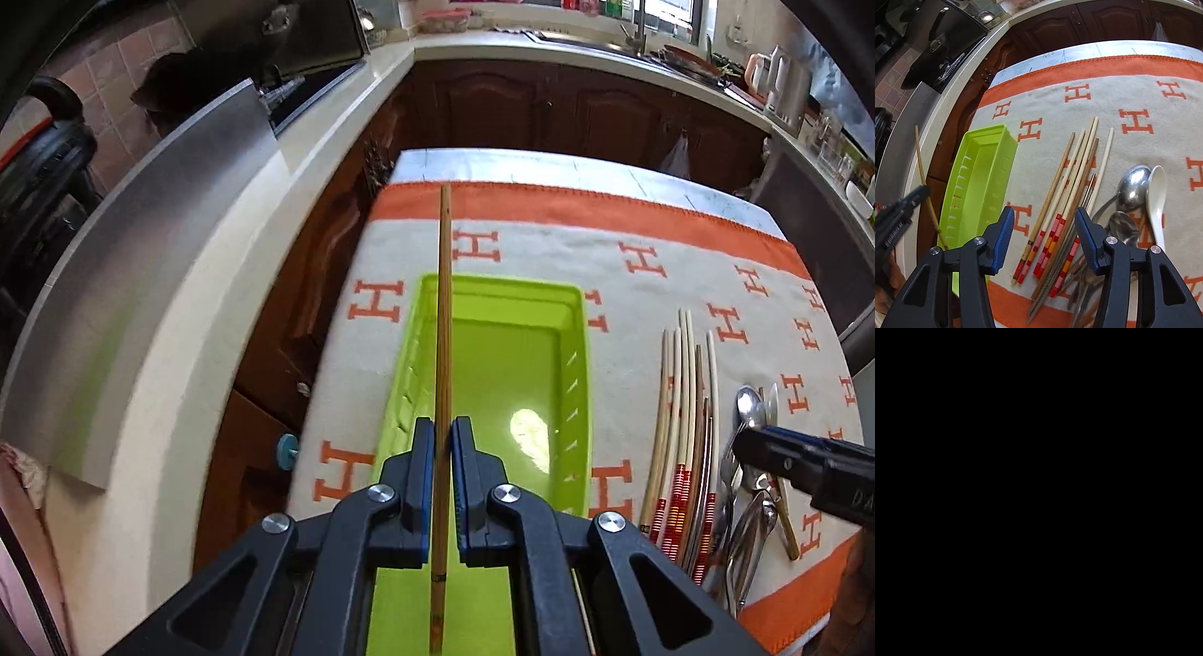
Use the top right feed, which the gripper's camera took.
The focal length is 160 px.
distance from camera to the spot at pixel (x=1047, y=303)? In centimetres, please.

14.3 cm

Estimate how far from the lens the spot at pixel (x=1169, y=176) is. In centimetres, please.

13.7 cm

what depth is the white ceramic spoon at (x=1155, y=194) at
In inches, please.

5.0 in

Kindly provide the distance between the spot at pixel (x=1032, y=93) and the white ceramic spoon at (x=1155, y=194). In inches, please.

11.4 in

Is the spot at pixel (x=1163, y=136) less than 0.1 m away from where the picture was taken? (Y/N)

N

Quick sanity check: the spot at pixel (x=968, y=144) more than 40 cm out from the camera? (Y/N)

N

